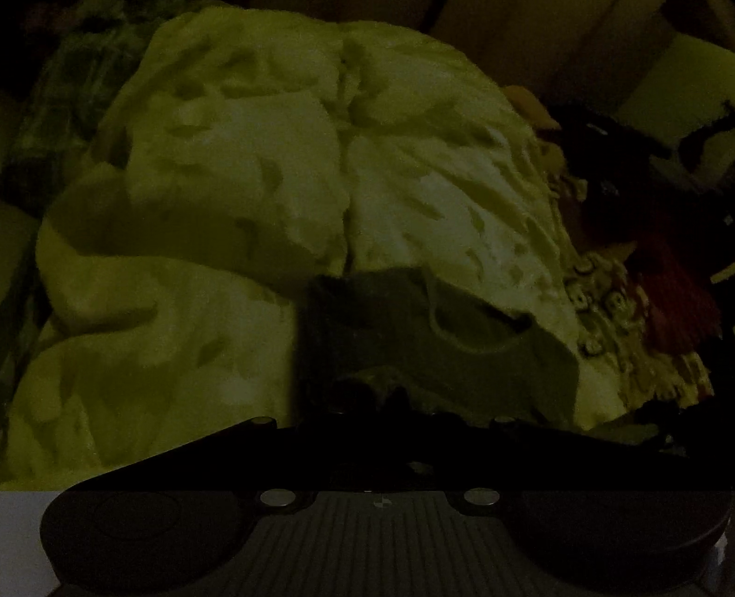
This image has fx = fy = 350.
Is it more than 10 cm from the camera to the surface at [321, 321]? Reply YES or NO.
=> YES
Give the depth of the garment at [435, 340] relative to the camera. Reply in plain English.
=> The camera is 30 cm from the garment at [435, 340].
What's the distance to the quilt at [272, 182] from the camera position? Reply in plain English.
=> Roughly 27 cm from the viewpoint.
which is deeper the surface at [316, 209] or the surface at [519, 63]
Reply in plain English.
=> The surface at [519, 63], by depth.
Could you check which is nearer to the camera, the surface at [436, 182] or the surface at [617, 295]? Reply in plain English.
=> The surface at [436, 182], it seems.
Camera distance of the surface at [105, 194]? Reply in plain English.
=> Estimated at 21 cm.
